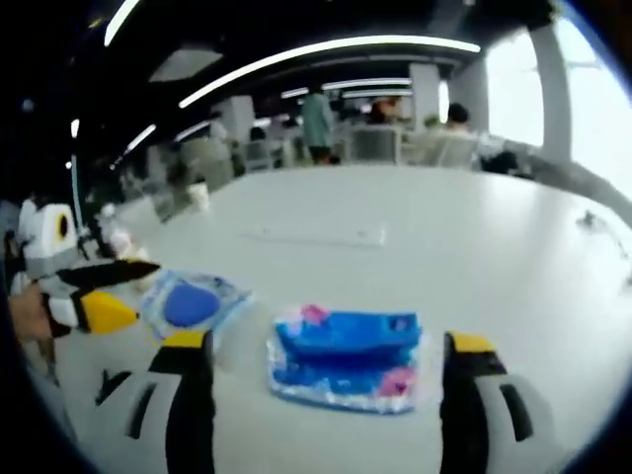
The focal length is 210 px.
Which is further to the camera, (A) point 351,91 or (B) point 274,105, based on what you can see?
(A) point 351,91

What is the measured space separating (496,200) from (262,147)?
2.94 metres

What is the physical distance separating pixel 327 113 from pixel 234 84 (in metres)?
3.50

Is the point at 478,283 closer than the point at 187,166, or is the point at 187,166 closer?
the point at 478,283

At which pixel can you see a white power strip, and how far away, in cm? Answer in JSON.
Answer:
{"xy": [316, 235], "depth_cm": 38.3}

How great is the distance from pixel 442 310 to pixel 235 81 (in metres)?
5.75

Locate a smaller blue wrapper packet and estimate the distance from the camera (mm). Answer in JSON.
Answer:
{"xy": [346, 346], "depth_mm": 159}

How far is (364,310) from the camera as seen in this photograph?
0.23m

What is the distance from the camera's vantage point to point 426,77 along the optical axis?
11.463 ft

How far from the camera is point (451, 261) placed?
269 mm

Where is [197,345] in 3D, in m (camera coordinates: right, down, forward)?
(-0.059, 0.049, 0.076)

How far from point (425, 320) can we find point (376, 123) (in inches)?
64.95

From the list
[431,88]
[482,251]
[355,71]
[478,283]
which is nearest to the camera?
[478,283]

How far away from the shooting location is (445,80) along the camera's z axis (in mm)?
3498

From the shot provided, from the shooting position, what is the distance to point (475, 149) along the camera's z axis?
1.32m

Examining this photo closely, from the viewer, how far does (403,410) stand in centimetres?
12.1

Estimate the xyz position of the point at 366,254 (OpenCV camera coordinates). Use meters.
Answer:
(0.065, 0.020, 0.314)

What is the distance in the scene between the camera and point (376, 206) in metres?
0.46

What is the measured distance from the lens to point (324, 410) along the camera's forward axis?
0.438 feet
